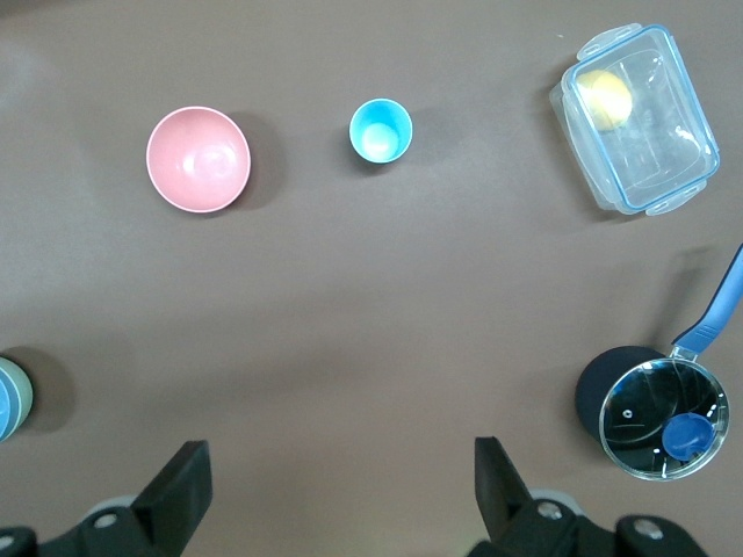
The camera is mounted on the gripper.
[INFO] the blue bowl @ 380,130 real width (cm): 8.0
